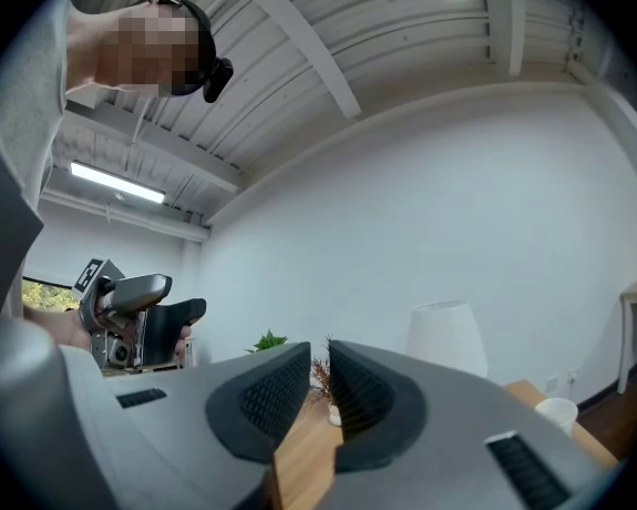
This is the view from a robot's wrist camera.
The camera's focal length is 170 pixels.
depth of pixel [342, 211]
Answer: Approximately 1.29 meters.
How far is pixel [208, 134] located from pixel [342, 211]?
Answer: Approximately 1.82 meters.
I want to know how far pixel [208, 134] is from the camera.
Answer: Approximately 1.50 meters.
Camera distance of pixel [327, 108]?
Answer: Approximately 1.37 meters.
